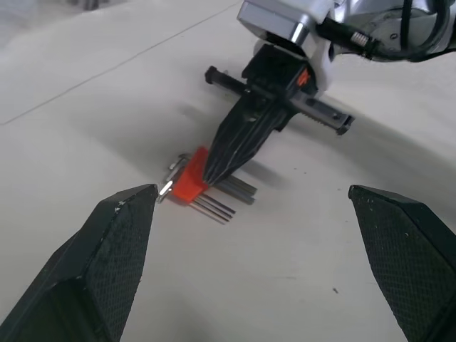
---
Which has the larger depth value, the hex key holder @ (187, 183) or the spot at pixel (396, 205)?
the hex key holder @ (187, 183)
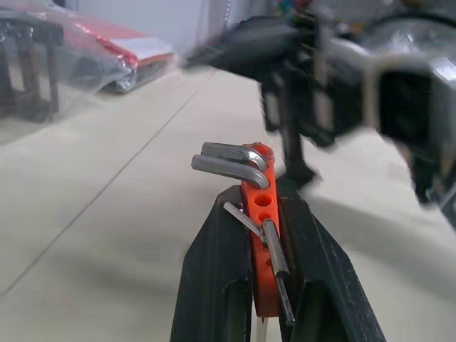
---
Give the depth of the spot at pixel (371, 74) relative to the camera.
12.9 cm
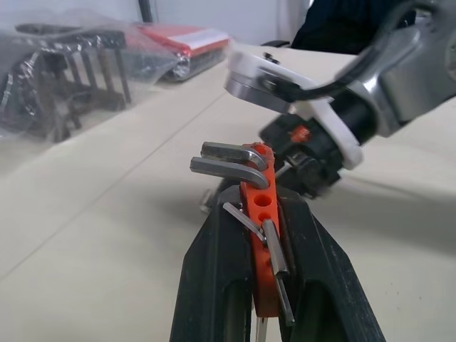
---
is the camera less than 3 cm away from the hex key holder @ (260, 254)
nope
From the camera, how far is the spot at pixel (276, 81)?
16.6 cm
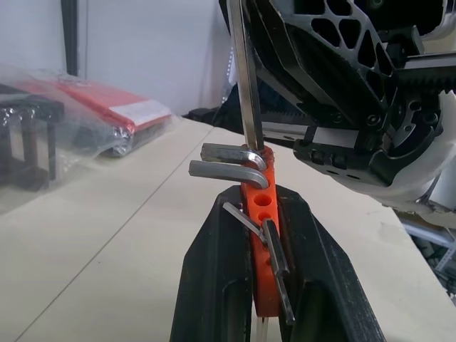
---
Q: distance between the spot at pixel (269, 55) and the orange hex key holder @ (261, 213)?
4.3 cm
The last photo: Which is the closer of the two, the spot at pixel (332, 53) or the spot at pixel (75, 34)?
the spot at pixel (332, 53)
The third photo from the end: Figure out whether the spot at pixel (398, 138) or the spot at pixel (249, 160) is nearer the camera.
the spot at pixel (249, 160)
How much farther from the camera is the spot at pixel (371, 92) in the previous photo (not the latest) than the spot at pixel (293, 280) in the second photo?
11.0 cm
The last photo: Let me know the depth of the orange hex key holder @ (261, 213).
7.1 cm
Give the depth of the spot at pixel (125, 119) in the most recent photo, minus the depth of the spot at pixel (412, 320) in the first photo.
35.1 cm
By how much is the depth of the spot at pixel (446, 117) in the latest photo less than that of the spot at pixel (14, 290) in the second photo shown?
5.3 cm
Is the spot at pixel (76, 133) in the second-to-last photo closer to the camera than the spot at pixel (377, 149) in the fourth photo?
nope
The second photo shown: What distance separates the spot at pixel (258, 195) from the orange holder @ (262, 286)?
2.3 cm
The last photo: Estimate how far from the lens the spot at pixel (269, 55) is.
7.6 cm
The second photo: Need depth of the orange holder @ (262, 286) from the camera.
6.4 cm
